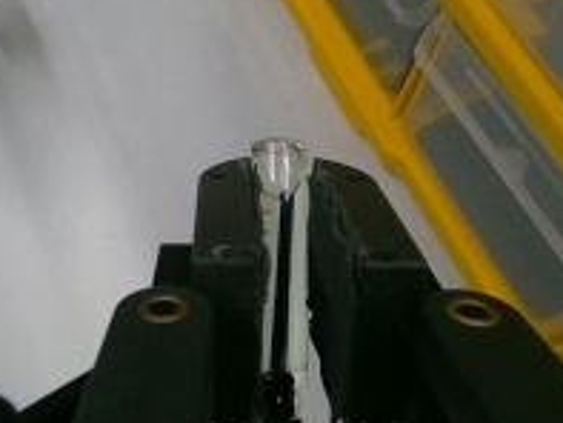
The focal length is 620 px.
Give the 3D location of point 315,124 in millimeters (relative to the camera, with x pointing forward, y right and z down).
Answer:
(327, 17, -46)

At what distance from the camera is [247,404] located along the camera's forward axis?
8.0cm

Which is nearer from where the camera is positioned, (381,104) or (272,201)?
(272,201)

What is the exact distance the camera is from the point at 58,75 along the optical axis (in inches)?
12.70

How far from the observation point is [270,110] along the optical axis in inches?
12.86

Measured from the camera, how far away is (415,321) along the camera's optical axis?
2.89 inches

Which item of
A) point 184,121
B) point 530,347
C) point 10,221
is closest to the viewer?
point 530,347

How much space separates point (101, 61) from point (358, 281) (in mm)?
289

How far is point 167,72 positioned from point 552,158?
0.660 ft

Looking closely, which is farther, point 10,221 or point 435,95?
point 10,221

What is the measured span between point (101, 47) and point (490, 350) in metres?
0.31

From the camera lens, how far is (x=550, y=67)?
20.1cm

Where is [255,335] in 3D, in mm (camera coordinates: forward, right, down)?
(78, -3, 15)

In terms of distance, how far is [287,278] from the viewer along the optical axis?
0.09m

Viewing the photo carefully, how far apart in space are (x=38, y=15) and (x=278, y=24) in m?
0.14

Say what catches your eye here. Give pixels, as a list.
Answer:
- small clear tube (281, 250)

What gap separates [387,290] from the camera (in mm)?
75

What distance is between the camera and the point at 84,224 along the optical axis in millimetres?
297
